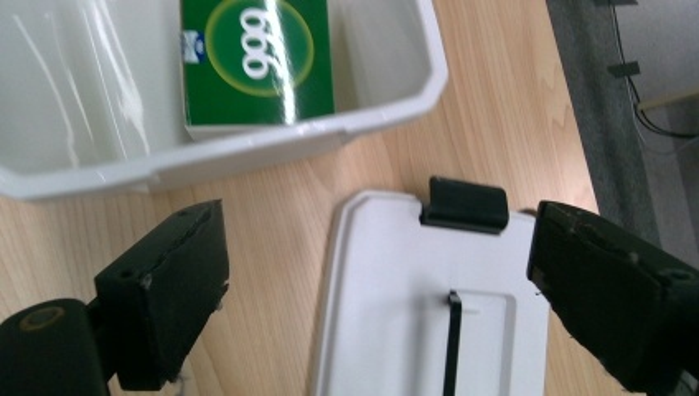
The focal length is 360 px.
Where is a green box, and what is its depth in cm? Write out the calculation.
Pixel: (256, 42)
Opposite edges: (183, 66), (331, 58)
Size in pixels = √((331 - 183)² + (66 - 58)²) = 148 px
Real size ≈ 7.4 cm
Depth = focal length × real size / size in pixels = 360 × 7.4 / 148 = 18.0 cm
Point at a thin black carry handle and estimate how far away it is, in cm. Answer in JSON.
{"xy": [455, 301], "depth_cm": 23.6}
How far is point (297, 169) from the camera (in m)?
0.264
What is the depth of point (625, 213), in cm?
116.7
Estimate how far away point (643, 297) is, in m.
0.061
